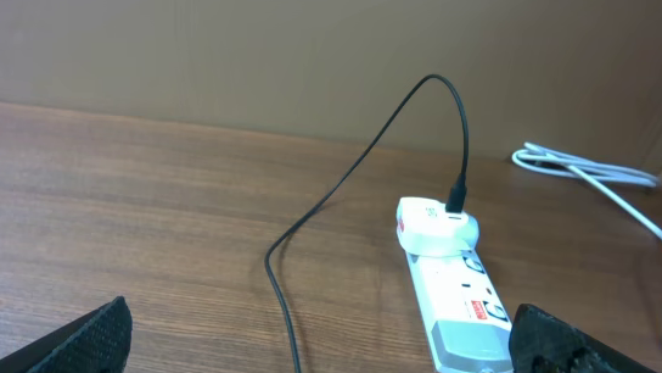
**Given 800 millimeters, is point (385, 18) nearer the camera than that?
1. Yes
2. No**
1

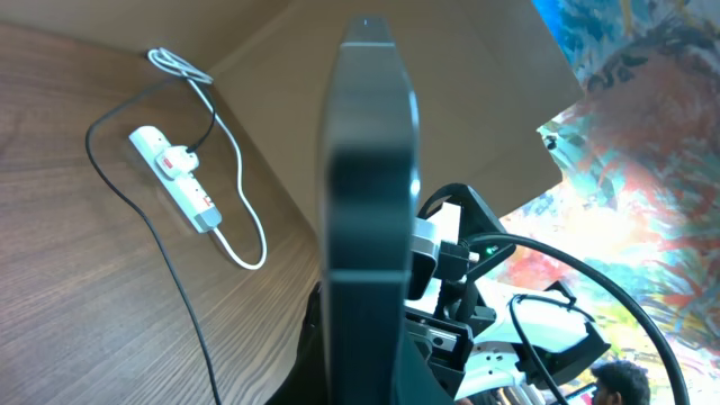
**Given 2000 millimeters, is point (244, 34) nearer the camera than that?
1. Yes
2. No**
1

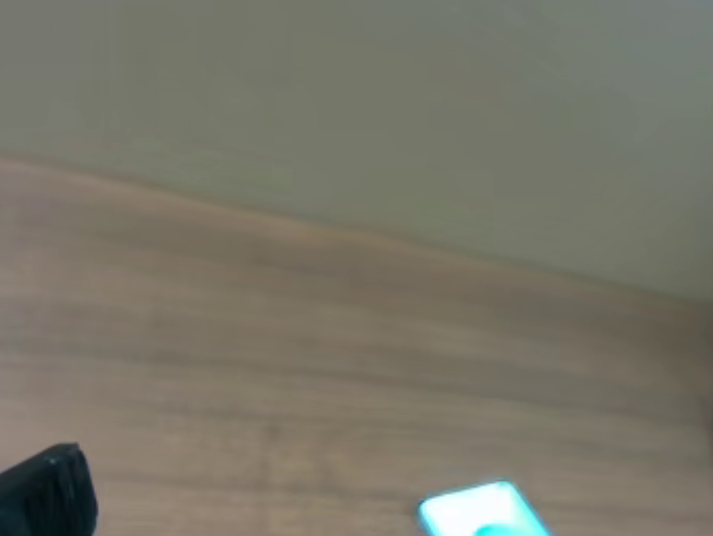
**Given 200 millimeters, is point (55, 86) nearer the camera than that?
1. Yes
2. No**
2

